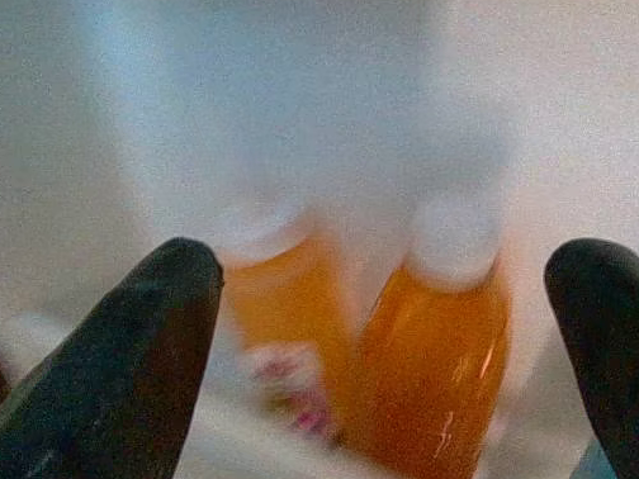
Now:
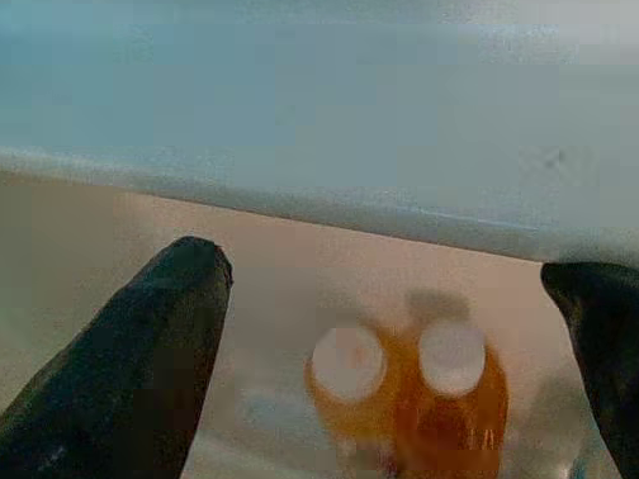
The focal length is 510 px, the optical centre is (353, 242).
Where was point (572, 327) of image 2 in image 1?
on the gripper
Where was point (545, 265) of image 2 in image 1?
on the gripper
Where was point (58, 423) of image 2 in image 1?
on the gripper
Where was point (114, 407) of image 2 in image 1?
on the gripper
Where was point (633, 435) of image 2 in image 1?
on the gripper
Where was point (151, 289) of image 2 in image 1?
on the gripper
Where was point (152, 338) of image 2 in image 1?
on the gripper
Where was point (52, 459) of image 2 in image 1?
on the gripper
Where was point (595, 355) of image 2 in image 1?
on the gripper
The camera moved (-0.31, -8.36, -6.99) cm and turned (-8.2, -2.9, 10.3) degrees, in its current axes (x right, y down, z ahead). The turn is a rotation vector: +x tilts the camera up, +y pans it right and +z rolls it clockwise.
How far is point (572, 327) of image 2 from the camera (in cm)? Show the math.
In image 1: it moves with the camera, so can't triangulate
Depth ≈ 8.9 cm
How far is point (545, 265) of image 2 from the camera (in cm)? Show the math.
In image 1: it moves with the camera, so can't triangulate
Depth ≈ 9.4 cm
